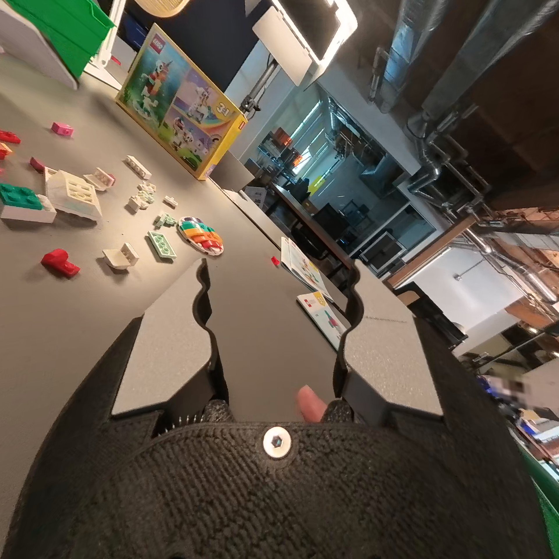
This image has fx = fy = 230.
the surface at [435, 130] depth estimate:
358.0 cm
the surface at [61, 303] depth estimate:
12.9 cm
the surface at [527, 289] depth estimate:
498.2 cm
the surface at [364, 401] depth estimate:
6.7 cm
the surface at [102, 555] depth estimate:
3.7 cm
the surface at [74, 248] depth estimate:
15.9 cm
